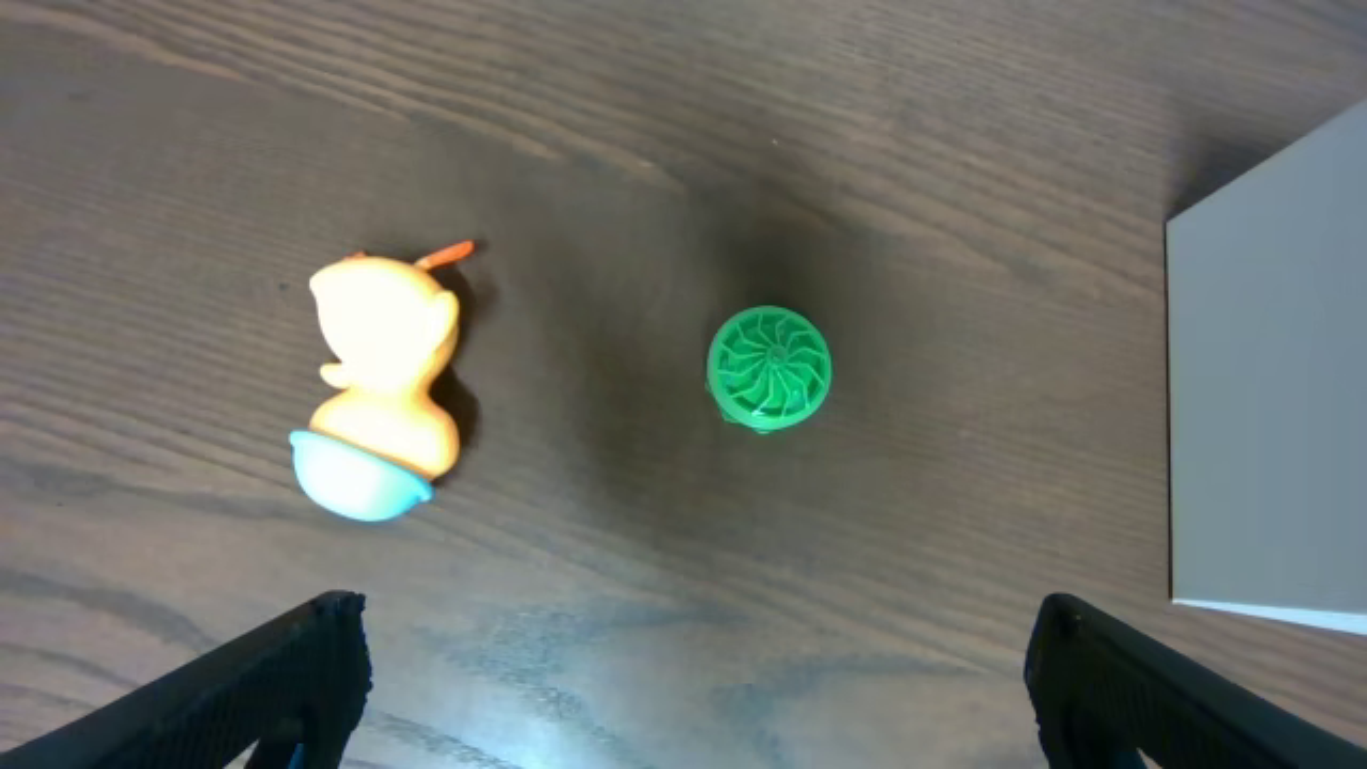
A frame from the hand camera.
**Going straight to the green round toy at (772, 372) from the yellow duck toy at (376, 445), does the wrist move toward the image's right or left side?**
Right.

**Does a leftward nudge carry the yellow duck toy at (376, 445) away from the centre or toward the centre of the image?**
Away from the centre.

